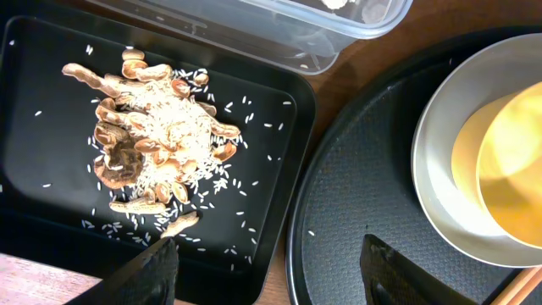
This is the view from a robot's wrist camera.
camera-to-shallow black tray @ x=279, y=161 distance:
23.6 centimeters
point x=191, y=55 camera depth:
21.8 centimeters
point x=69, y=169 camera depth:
23.6 centimeters
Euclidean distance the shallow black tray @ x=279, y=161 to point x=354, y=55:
10.9 centimeters
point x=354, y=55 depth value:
23.1 centimeters
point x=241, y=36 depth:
22.3 centimeters
